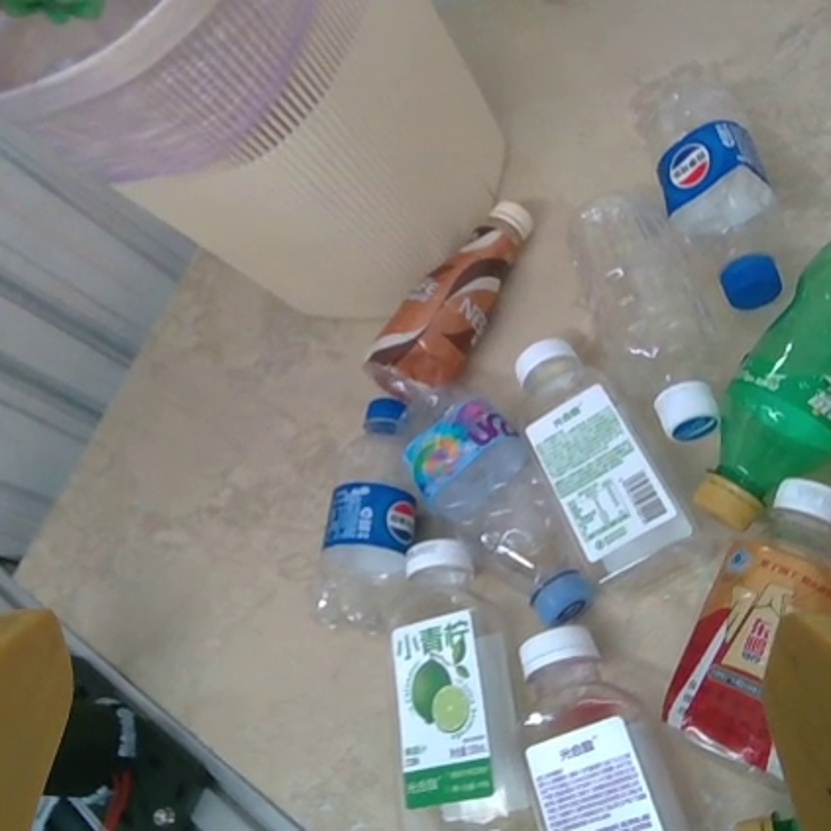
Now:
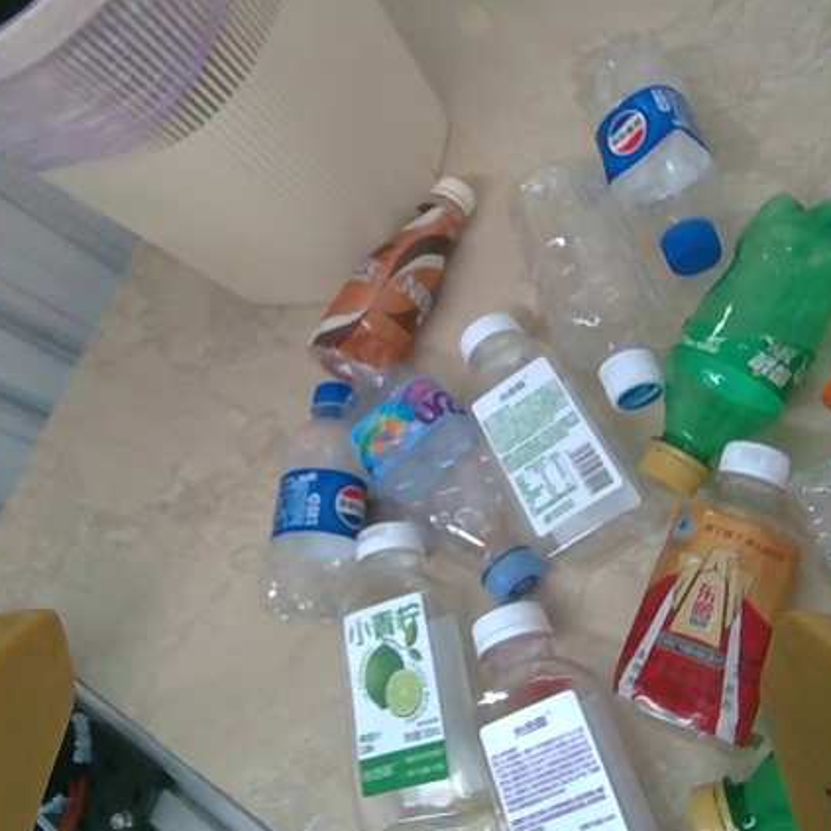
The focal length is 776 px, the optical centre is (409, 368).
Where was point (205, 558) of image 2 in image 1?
[252, 564]
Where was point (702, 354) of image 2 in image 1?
[761, 390]
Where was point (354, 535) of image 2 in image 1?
[404, 550]
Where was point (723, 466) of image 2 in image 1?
[779, 502]
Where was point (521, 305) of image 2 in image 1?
[576, 330]
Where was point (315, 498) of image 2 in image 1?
[367, 511]
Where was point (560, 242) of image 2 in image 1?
[619, 273]
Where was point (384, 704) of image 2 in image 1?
[430, 718]
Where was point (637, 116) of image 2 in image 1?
[700, 150]
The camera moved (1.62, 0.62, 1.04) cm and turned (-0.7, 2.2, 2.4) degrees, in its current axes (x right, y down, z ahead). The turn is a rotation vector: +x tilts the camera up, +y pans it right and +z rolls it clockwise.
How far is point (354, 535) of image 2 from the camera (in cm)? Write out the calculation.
Same point in image 1: (404, 550)
Lens distortion: small
Corrected for the turn = (404, 550) rotated by (0.7, -2.2, -2.4) degrees = (382, 541)
Disparity in x = 382 - 354 = 28 px
Pixels from centre = 382 - 409 = -27 px
Depth = (focal length * move right - pixels from centre * move ahead) / disparity = (776 * 1.62 - (-27) * 1.04) / 28 = (1257.12 - (-28.08)) / 28 = 1285.2 / 28 = 45.9 cm
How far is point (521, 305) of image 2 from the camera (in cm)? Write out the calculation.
Same point in image 1: (576, 330)
Lens distortion: small
Corrected for the turn = (576, 330) rotated by (0.7, -2.2, -2.4) degrees = (543, 315)
Disparity in x = 543 - 521 = 22 px
Pixels from centre = 543 - 409 = 134 px
Depth = (focal length * move right - pixels from centre * move ahead) / disparity = (776 * 1.62 - 134 * 1.04) / 22 = (1257.12 - 139.36) / 22 = 1117.76 / 22 = 50.8 cm
